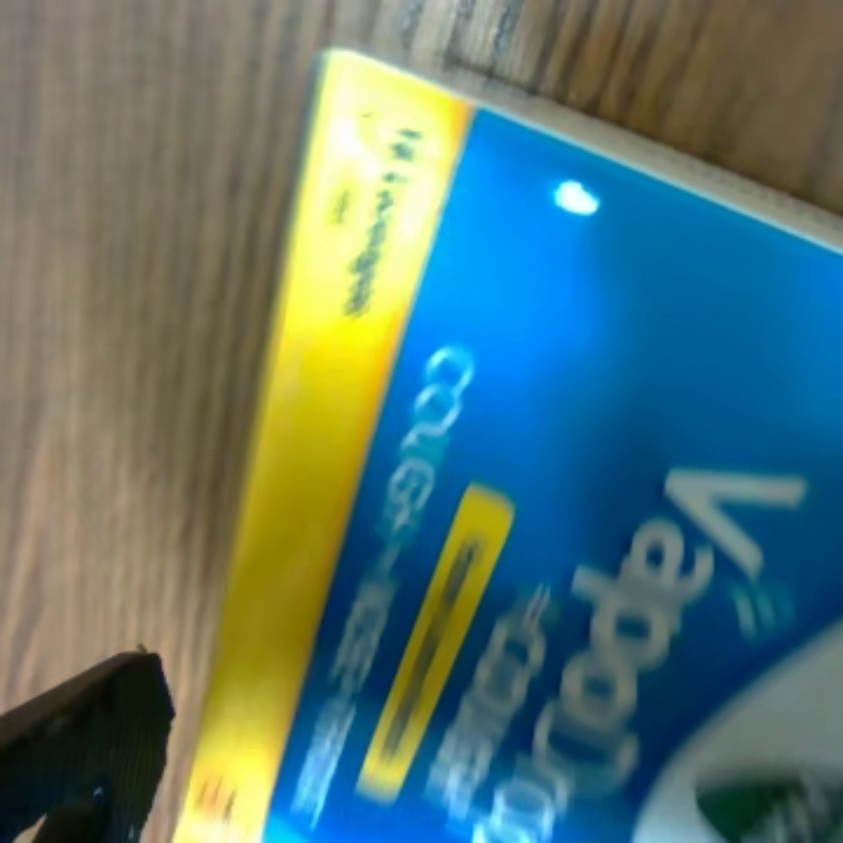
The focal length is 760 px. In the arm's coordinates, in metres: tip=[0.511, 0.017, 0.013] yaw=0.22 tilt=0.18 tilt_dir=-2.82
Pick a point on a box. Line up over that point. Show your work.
Box: at (720, 499)
Where the gripper would land: (516, 697)
Error right in the picture ≈ 0.019 m
Error up in the picture ≈ 0.036 m
Picture right, in the arm's axes = (cos(yaw), sin(yaw)) = (cos(0.22), sin(0.22)) = (0.976, 0.218)
Picture up, in the arm's axes = (-sin(yaw), cos(yaw)) = (-0.218, 0.976)
Move = error right × picture right + error up × picture up = 0.019 × (0.976, 0.218) + 0.036 × (-0.218, 0.976) = (0.011, 0.039) m
Goal = tip + move = (0.511, 0.017) + (0.011, 0.039) = (0.522, 0.056) m
Length of the move = √(0.011² + 0.039²) = 0.041 m
Lined up before the move (within 0.02 m)? 0.041 ≥ 0.02, so no
